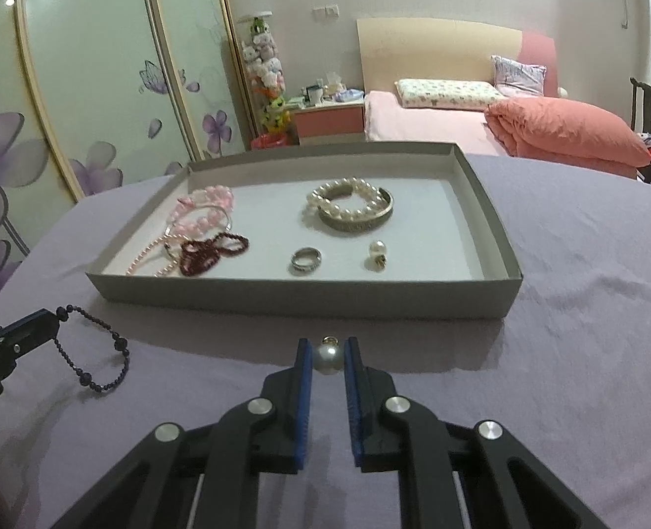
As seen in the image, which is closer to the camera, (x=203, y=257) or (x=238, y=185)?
(x=203, y=257)

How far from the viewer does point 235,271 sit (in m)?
0.229

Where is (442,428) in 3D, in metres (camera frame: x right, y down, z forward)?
(0.029, 0.040, 0.063)

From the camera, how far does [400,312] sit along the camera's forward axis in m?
0.168

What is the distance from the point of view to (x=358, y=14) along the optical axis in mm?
1537

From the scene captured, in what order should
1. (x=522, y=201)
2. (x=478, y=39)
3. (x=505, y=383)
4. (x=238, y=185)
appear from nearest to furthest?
1. (x=505, y=383)
2. (x=522, y=201)
3. (x=238, y=185)
4. (x=478, y=39)

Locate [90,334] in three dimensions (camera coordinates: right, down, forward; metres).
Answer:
(-0.202, 0.059, 0.199)

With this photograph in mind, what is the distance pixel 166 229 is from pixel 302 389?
262 mm

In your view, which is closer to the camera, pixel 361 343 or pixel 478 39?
pixel 361 343

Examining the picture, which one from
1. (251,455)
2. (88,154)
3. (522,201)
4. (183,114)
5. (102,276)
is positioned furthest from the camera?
(183,114)

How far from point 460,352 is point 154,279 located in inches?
7.84

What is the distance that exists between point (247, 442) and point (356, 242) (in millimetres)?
188

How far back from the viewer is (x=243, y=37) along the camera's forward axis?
1.603 m

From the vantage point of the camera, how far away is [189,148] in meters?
1.447

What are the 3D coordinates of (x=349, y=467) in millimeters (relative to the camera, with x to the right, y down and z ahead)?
(11, 93, 117)

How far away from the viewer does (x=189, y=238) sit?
0.864ft

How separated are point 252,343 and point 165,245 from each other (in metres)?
0.151

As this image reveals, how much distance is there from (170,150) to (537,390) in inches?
63.13

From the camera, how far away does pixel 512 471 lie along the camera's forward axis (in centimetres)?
4.8

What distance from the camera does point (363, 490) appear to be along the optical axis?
0.107 m

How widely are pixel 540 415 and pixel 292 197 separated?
0.279 metres

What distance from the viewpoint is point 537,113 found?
32.69 inches
